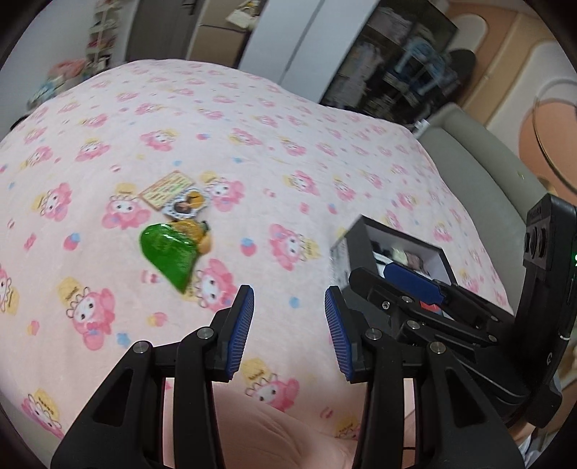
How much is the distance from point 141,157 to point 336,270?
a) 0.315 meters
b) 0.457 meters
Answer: b
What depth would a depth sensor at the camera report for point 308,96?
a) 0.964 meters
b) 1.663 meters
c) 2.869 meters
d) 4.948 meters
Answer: b
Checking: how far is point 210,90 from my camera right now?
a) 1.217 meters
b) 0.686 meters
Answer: b
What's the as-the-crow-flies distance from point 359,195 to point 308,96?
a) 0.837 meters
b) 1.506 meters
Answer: b
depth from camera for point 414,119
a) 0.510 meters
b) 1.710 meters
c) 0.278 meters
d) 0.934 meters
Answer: b
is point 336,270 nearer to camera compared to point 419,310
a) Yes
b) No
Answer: b
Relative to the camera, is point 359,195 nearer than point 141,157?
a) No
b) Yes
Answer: a
